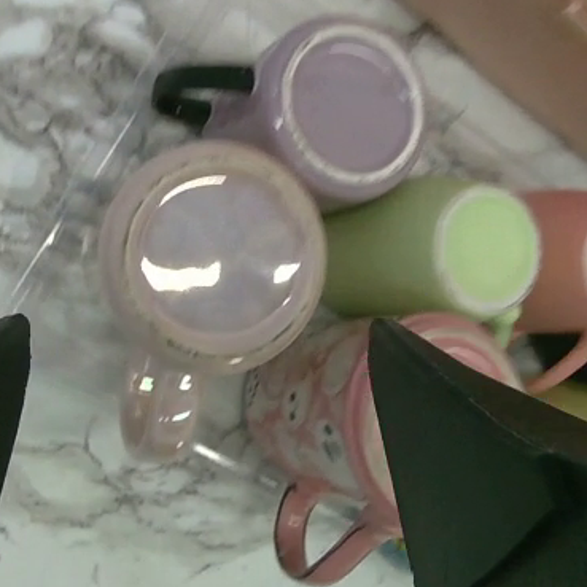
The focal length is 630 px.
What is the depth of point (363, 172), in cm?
27.1
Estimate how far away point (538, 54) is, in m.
0.341
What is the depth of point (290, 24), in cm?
35.9
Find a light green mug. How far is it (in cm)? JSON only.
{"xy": [449, 244], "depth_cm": 26.5}
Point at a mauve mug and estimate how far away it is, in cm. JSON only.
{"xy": [212, 253], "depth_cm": 22.1}
